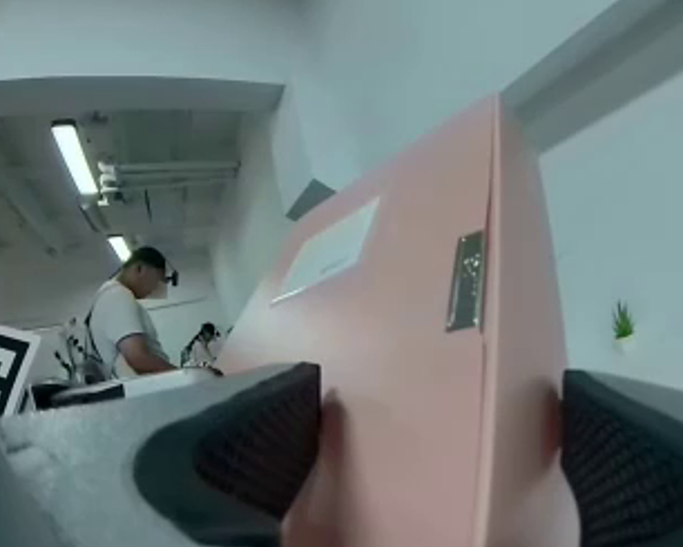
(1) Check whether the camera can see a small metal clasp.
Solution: Yes
